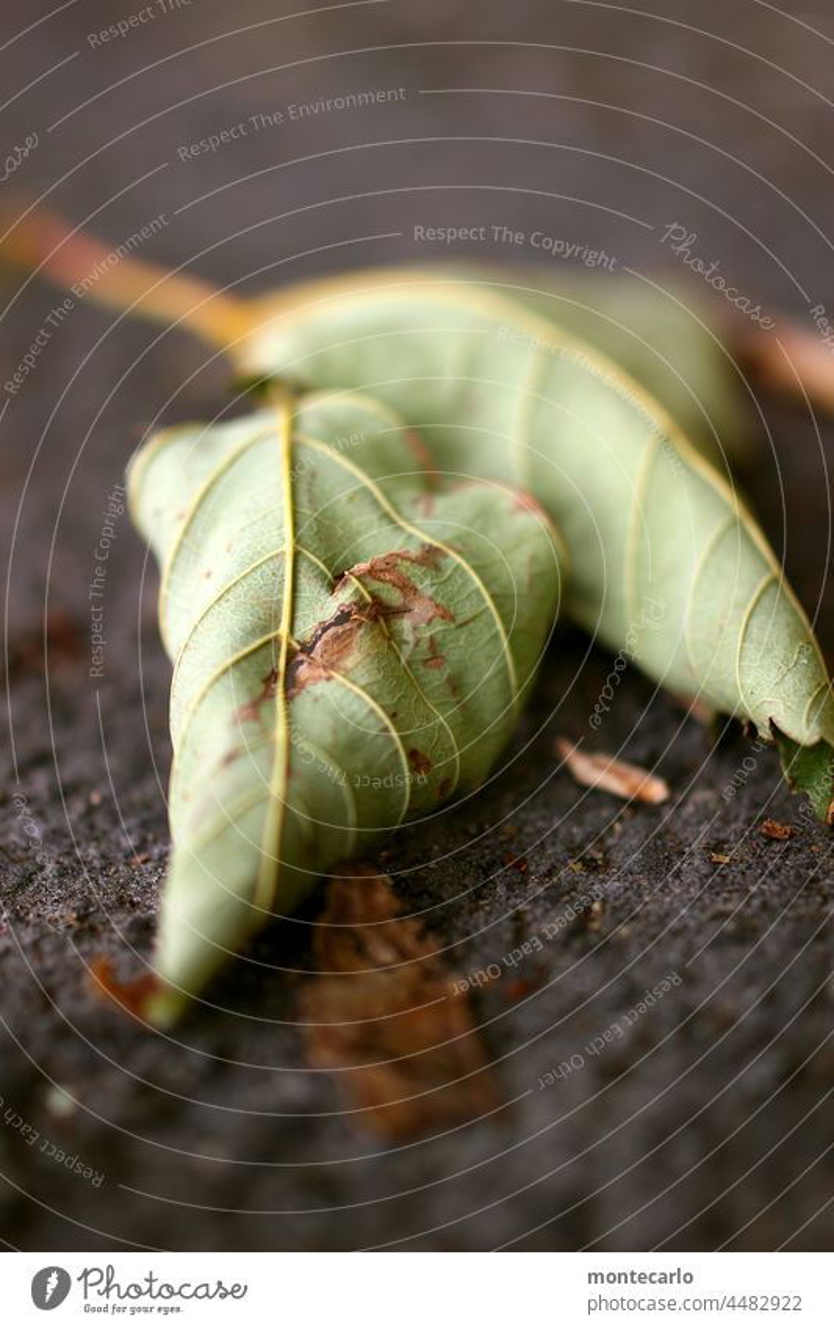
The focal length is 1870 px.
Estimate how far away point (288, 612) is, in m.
0.155
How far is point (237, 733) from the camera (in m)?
0.146
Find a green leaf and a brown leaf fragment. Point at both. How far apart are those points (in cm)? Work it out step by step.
Green leaf: at (323, 651), depth: about 15.2 cm
Brown leaf fragment: at (390, 1016), depth: about 14.4 cm
Difference across the image: about 2.9 cm
Depth difference = 15.2 - 14.4 = 0.8 cm
Total distance = sqrt(difference across the image^2 + depth difference^2) = sqrt(2.9^2 + 0.8^2) = 3.0 cm
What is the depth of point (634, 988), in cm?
14.6
